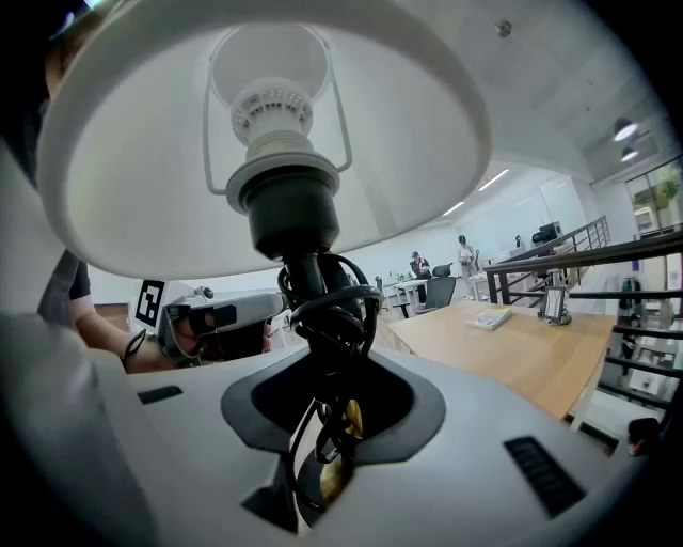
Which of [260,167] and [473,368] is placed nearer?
[260,167]

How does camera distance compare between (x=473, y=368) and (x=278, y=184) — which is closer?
(x=278, y=184)

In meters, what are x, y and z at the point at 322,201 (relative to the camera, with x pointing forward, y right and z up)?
(0.079, -0.009, 0.035)

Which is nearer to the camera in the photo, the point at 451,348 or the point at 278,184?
the point at 278,184

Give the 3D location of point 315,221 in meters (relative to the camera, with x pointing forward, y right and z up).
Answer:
(0.075, -0.012, 0.023)

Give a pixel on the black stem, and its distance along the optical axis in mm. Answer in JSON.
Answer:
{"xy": [311, 279], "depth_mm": 82}

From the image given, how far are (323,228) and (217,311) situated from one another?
147mm

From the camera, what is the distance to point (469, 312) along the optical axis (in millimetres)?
982

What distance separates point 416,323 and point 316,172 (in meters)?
1.31

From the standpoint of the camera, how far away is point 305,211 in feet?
0.24

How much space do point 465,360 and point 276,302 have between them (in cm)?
78.8

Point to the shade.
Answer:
(416, 118)

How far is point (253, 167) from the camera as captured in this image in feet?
0.22

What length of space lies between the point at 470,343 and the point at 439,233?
5.64 meters

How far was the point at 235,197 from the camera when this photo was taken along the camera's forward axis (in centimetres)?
7.7

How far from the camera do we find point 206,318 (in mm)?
133

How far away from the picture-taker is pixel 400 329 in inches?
43.65

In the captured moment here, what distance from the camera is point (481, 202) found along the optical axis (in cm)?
422.4

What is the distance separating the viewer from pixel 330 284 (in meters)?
0.09
